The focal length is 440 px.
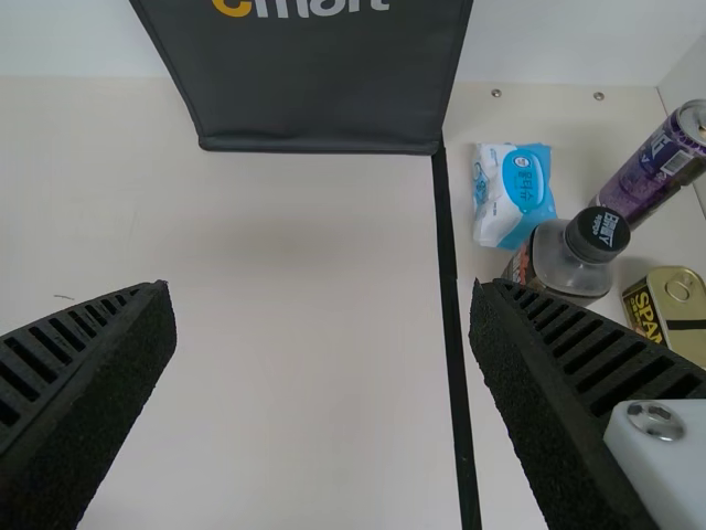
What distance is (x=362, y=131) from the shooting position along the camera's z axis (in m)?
0.524

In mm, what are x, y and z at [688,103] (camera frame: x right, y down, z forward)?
(299, -144, 382)

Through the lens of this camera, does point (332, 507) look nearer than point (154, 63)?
Yes

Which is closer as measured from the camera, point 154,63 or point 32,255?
point 32,255

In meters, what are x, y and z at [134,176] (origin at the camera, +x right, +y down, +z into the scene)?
(-0.269, -0.108, 0.527)

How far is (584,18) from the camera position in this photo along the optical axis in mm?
525

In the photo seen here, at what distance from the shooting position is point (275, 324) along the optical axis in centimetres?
45.0

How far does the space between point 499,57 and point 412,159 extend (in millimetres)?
192

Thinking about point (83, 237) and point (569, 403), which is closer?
point (569, 403)

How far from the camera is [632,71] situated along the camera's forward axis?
590mm

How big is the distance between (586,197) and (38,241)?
2.123ft

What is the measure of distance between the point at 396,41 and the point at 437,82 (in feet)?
0.222

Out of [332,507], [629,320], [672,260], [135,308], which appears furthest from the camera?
[672,260]

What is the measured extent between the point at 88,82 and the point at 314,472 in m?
0.588

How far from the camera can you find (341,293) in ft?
1.528

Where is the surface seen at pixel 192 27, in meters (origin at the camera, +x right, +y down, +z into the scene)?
(-0.151, -0.222, 0.401)

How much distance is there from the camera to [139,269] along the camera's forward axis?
18.67 inches

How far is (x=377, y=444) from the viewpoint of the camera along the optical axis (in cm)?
40.2

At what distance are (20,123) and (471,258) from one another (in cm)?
60.1

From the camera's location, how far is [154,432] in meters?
0.404

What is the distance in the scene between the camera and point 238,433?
0.405 m

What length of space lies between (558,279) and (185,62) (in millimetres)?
410

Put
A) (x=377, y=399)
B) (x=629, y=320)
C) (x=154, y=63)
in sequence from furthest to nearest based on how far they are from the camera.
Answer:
(x=154, y=63) → (x=629, y=320) → (x=377, y=399)
